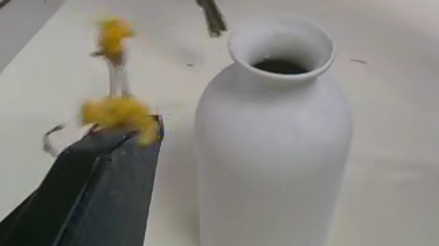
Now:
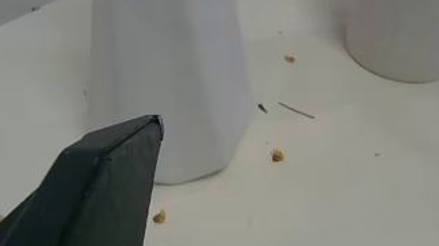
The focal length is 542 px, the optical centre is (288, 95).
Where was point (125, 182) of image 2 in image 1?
on the gripper
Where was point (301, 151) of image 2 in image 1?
out of view
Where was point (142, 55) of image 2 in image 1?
out of view
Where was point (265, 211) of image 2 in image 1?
out of view
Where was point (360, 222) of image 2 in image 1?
out of view
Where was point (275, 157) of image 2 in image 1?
out of view
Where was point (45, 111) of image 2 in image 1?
out of view
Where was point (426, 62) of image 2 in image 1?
out of view
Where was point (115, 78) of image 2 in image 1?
out of view
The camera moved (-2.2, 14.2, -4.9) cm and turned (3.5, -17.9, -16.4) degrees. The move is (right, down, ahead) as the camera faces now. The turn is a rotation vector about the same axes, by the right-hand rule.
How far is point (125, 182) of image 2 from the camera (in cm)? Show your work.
In image 1: it moves with the camera, so can't triangulate
Depth by eye ≈ 8.2 cm
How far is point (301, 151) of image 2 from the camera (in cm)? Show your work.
In image 1: out of view, so can't triangulate
Depth by eye ≈ 28.7 cm
